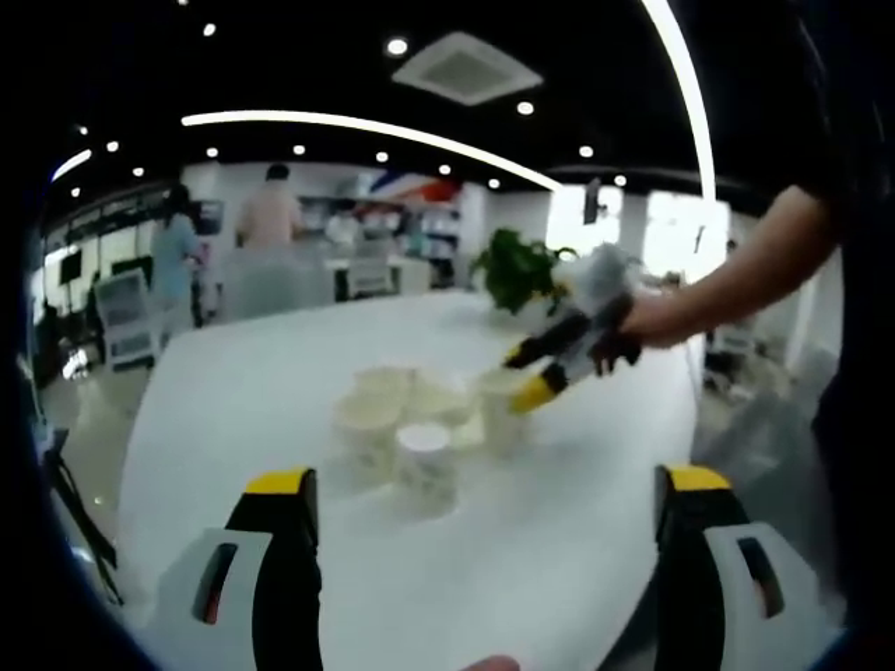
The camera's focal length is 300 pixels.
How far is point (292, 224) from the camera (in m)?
1.99
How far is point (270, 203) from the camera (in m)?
1.74
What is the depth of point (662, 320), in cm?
26.7
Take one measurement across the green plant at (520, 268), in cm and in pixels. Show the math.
Real size ≈ 22.5 cm
Endpoints: (507, 310), (530, 242)
Size in the image = √((530 − 507)² + (310 − 242)²) = 72 px
